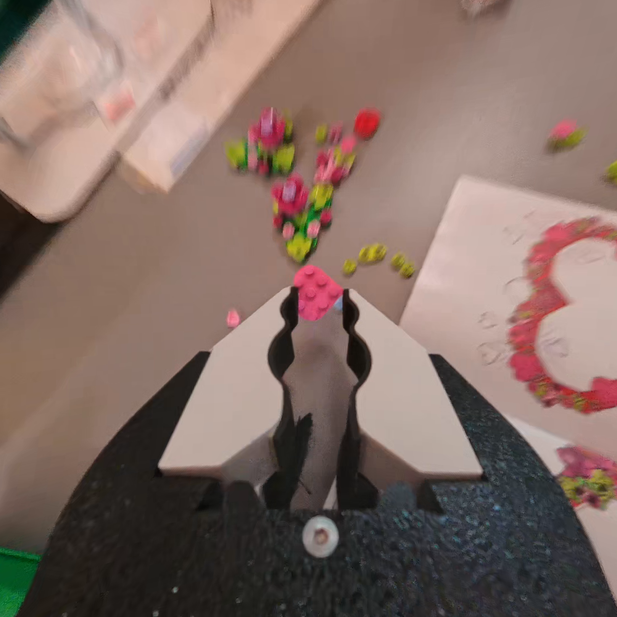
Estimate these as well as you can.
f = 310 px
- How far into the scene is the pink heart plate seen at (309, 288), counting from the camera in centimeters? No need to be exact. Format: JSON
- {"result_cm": 15}
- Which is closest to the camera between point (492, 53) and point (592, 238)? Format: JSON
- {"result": "point (592, 238)"}
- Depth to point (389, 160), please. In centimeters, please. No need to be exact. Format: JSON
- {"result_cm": 20}
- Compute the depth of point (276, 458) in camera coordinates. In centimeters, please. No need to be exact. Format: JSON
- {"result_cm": 7}
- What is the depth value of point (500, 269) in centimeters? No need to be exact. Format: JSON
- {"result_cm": 17}
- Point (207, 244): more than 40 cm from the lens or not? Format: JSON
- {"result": false}
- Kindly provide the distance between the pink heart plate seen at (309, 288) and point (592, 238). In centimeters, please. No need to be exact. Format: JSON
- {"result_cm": 15}
